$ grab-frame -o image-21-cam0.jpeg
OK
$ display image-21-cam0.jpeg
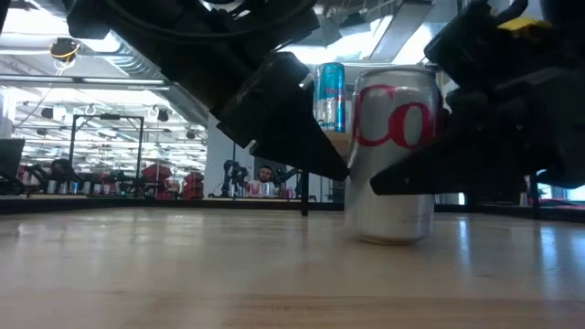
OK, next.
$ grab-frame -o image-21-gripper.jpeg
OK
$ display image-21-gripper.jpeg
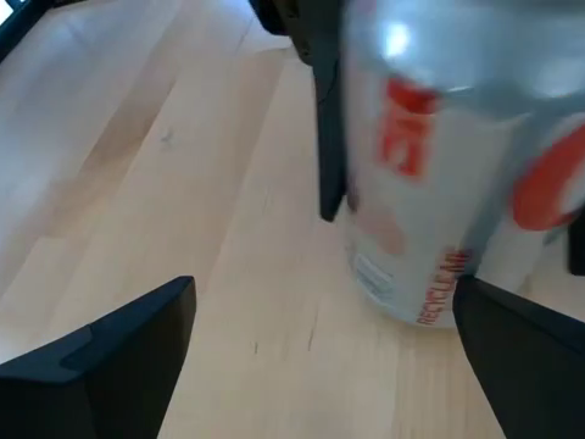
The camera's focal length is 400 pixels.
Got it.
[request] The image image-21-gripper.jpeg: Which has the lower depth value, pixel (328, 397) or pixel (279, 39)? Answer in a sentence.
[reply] Between pixel (328, 397) and pixel (279, 39), the lens is nearest to pixel (328, 397).
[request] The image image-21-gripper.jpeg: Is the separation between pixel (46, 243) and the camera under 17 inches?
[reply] Yes
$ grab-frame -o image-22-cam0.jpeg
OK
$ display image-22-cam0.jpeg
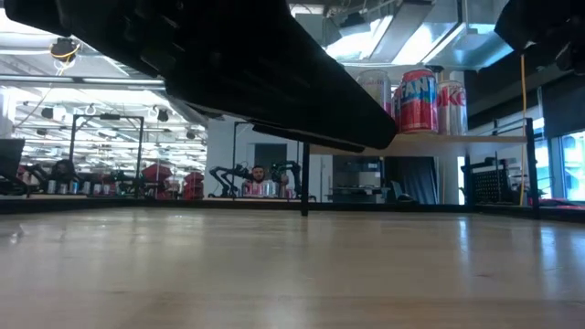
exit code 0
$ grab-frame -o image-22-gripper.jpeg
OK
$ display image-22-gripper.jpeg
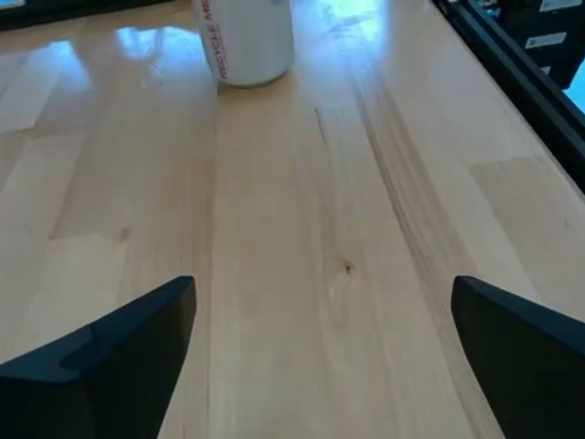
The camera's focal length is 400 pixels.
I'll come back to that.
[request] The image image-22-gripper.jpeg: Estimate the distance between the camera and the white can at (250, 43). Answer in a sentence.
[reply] The range from the camera to the white can at (250, 43) is 10.3 inches.
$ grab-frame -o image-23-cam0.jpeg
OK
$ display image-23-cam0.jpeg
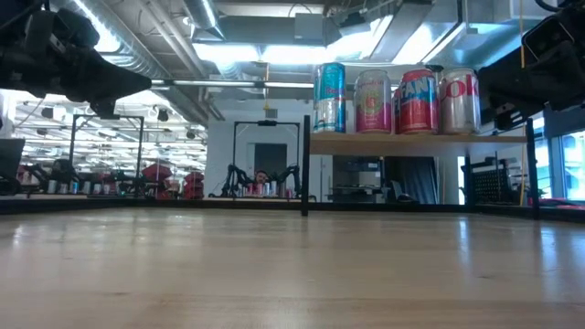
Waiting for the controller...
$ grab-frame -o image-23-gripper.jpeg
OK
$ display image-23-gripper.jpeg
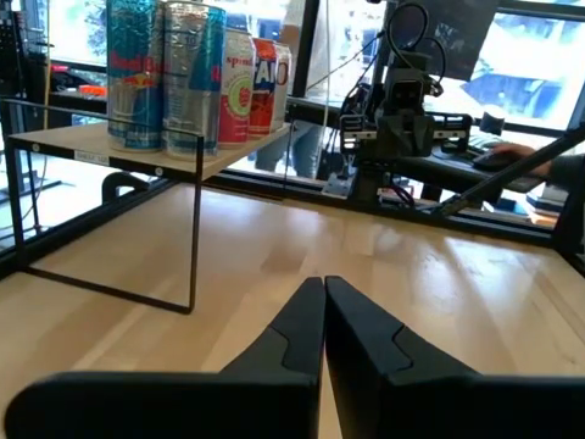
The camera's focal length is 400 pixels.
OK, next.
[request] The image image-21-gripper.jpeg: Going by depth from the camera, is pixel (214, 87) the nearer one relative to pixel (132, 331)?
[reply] No
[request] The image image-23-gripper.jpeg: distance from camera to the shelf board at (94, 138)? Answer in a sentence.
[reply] The range from the camera to the shelf board at (94, 138) is 15.5 inches.
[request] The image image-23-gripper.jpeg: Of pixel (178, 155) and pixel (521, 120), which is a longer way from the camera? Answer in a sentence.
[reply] Ranking pixel (178, 155) and pixel (521, 120) by depth, the farther comes out as pixel (521, 120).
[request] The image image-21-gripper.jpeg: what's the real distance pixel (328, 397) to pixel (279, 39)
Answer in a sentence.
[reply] The distance from pixel (328, 397) to pixel (279, 39) is 10.0 inches.
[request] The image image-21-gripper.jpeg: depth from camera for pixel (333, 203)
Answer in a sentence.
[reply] Measured from the camera, pixel (333, 203) is 5.3 inches away.
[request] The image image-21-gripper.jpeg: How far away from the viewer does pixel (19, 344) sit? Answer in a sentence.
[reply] The z-distance from the camera to pixel (19, 344) is 8.2 inches.
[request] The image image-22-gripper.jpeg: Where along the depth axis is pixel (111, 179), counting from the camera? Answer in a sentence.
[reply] The distance from the camera to pixel (111, 179) comes out to 9.4 inches.
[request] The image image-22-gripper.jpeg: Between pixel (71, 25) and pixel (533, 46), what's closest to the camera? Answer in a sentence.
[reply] From the camera's viewpoint, the closer of pixel (71, 25) and pixel (533, 46) is pixel (71, 25).
